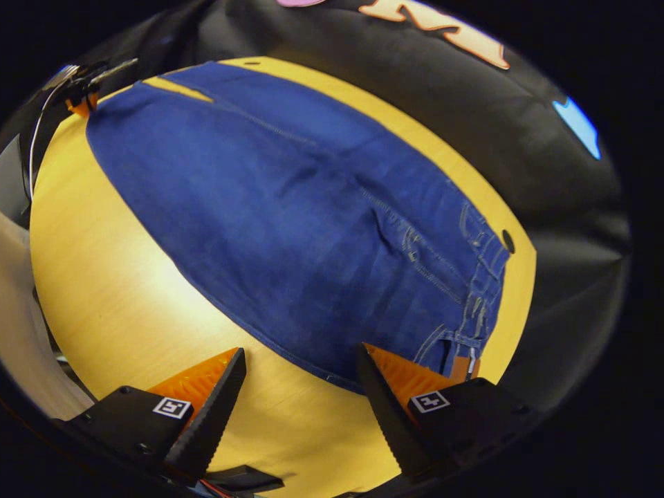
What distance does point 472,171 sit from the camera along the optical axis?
445 mm

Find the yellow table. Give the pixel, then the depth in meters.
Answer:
(120,298), 0.119 meters

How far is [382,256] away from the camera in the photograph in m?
0.205

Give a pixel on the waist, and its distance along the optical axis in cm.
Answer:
(480, 283), 24.4 cm

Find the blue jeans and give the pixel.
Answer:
(300,207)

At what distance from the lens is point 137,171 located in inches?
6.17

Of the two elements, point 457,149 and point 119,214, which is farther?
point 457,149

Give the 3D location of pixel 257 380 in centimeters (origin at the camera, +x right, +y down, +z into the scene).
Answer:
(-5.2, 11.3, 13.6)

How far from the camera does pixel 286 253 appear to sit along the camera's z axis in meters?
0.176

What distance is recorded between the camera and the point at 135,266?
0.133 meters

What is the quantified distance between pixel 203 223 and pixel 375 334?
6.98 inches

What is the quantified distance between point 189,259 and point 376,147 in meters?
0.294

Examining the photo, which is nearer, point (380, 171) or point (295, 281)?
point (295, 281)

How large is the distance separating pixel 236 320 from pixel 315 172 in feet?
0.594

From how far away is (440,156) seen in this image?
402 mm

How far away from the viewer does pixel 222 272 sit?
15.3cm

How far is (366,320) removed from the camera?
176mm

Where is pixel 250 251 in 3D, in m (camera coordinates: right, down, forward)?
(-0.063, 0.002, 0.167)

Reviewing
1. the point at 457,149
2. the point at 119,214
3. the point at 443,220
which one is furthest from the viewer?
the point at 457,149

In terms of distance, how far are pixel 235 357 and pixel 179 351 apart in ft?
0.183
